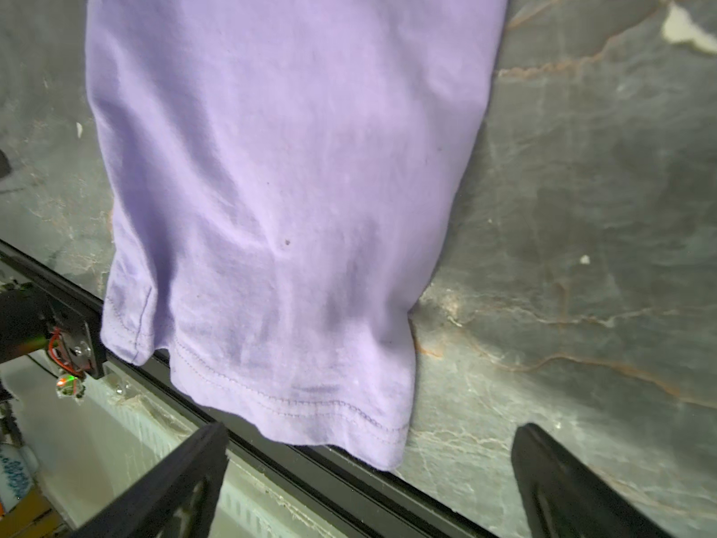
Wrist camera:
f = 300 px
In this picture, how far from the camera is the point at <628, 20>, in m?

Its depth is about 0.078 meters.

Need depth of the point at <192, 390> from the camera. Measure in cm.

Roughly 15.9 centimeters.

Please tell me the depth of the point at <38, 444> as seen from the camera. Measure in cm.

It's about 54.6 centimeters away.

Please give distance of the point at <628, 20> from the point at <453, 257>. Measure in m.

Roughly 0.079 meters.

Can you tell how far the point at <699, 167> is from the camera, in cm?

The camera is 7.8 centimeters from the point at <699, 167>.

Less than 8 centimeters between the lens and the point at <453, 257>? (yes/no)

No

